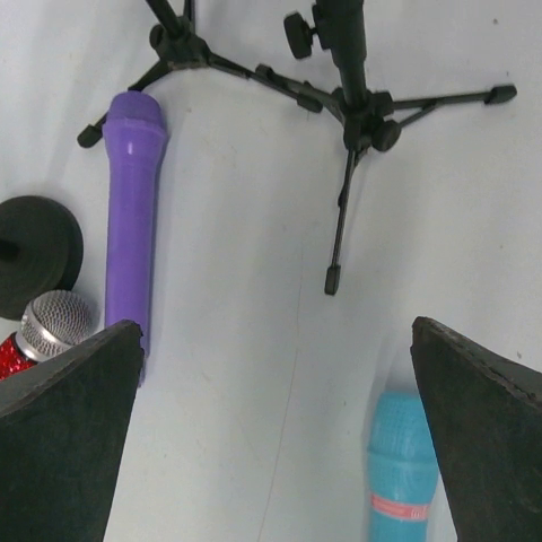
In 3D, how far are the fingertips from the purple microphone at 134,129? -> roughly 282 millimeters
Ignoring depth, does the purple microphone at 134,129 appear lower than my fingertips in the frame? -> no
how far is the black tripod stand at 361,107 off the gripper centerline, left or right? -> right: 53 millimeters
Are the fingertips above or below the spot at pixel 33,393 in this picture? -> above
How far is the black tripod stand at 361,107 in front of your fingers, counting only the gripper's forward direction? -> roughly 193 millimeters
